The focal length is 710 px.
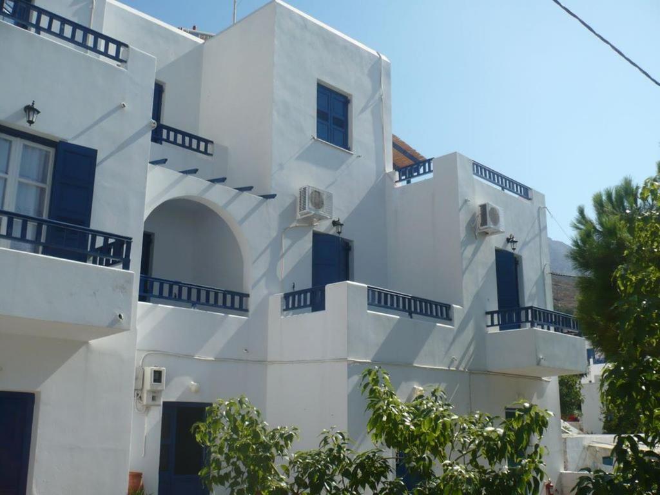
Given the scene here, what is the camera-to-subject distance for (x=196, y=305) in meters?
12.2

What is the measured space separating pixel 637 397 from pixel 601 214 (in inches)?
382

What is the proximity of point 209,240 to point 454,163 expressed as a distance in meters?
5.52

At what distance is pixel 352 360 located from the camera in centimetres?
1173

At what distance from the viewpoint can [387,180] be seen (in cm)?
1667

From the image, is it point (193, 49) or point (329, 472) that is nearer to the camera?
point (329, 472)

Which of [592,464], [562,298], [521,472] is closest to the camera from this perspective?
[521,472]

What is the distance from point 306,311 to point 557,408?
7.48 meters

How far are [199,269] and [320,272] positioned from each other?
7.91 ft

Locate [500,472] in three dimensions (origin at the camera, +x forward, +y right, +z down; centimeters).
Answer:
(557, 133, 175)

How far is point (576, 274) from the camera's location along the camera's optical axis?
46.1 feet

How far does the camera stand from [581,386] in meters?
30.4

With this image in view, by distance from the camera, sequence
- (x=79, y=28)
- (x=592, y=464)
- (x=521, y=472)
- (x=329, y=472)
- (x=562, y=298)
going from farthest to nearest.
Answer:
1. (x=562, y=298)
2. (x=592, y=464)
3. (x=79, y=28)
4. (x=329, y=472)
5. (x=521, y=472)

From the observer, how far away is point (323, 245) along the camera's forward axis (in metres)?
14.7

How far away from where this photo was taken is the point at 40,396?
898cm

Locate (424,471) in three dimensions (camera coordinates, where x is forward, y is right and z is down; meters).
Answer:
(6.11, 0.81, 1.92)

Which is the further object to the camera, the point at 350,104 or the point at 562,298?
the point at 562,298

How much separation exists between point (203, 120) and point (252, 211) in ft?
11.8

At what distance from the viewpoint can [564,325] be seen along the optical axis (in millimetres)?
15945

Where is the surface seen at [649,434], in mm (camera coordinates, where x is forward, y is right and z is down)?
(4891, 2187, 1282)

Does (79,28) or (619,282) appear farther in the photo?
(79,28)

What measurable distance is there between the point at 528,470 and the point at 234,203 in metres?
8.44

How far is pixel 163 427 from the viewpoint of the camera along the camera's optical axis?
11.4 m
